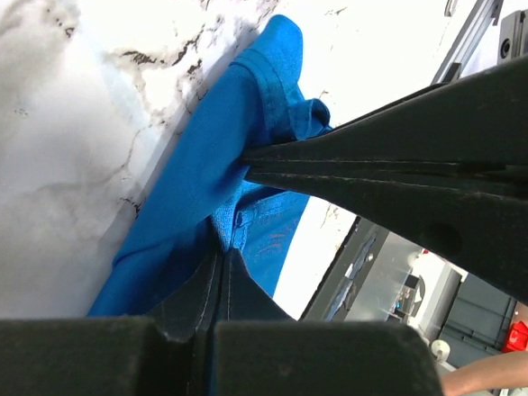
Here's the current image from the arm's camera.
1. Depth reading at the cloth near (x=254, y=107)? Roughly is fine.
12 cm
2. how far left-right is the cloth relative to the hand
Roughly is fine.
right: 1 cm
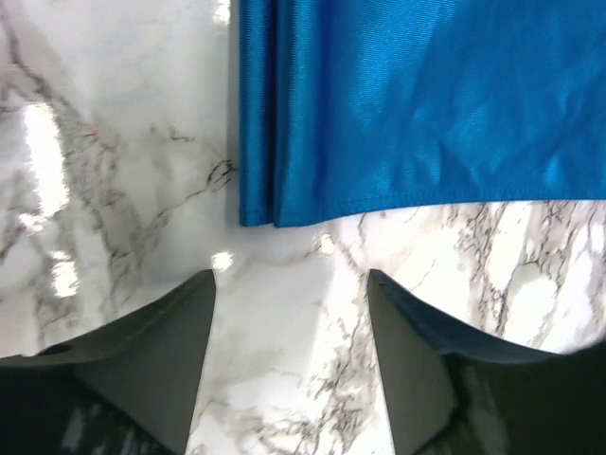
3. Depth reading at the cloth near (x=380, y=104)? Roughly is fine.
15 cm
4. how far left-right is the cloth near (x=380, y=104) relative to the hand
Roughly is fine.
right: 4 cm
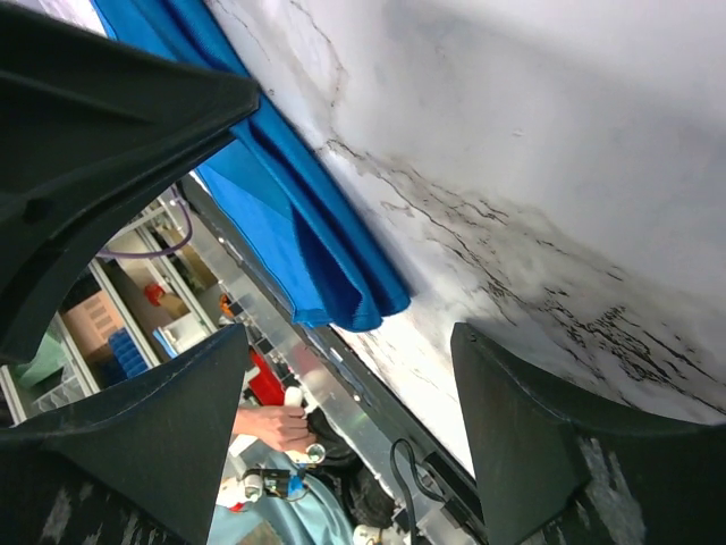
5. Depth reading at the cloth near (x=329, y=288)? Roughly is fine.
17 cm
